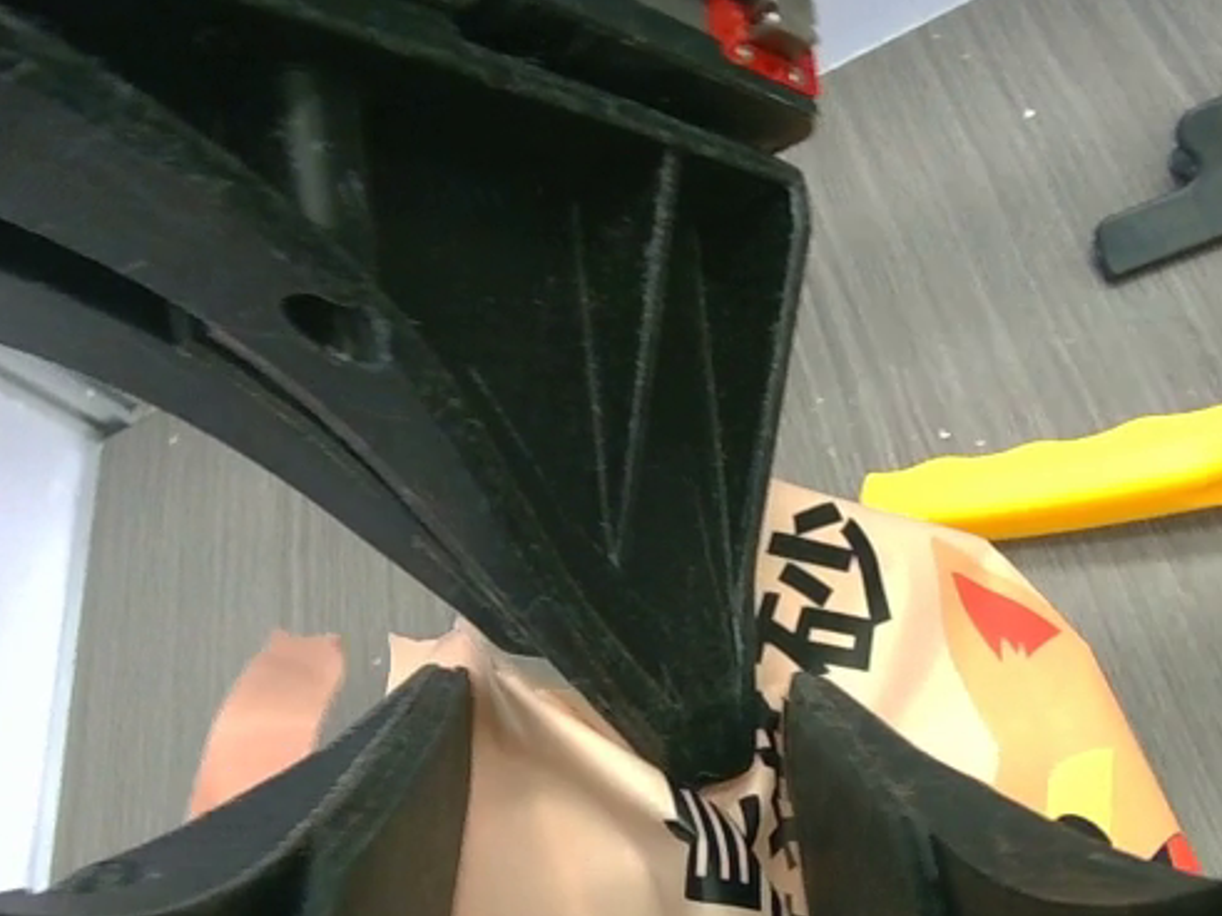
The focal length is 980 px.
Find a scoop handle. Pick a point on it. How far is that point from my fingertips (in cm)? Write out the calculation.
Where the fingertips would meet: at (629, 697), depth ≈ 14.9 cm
Scoop handle: at (1156, 466), depth ≈ 26.8 cm
Ahead = object depth − fingertip depth = 26.8 − 14.9 = 11.9 cm
Right of the fingertips ≈ 14.2 cm
Down from the fingertips ≈ -4.9 cm
Distance = √(ahead² + right² + down²) = √(11.9² + 14.2² + (-4.9)²) = 19.2 cm
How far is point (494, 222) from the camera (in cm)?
10.2
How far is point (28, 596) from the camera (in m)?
0.528
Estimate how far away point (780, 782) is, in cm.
13.5
